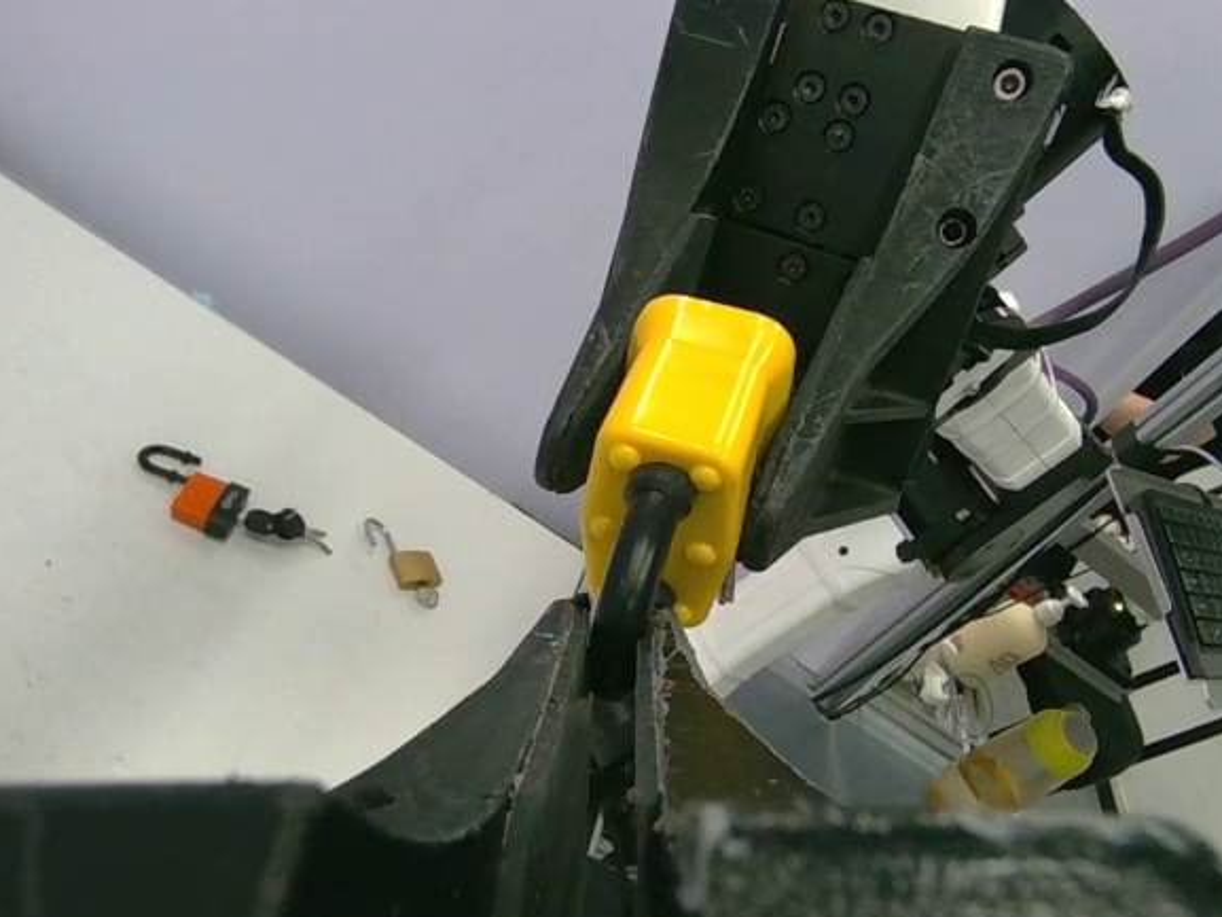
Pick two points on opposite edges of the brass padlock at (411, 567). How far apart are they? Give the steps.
Physical size ~ 7.7 cm
Endpoints: (365, 532), (437, 588)
Size in pixels = sqrt((437 - 365)**2 + (588 - 532)**2) = 91 px
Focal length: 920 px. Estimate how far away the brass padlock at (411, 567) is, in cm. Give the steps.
Depth = focal length * physical size / size in pixels = 920 * 7.7 / 91 = 77.8 cm
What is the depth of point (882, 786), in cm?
94.0
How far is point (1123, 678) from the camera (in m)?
1.485
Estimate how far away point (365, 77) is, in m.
0.745
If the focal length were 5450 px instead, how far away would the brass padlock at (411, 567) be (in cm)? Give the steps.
Depth = focal length * physical size / size in pixels = 5450 * 7.7 / 91 = 461.2 cm
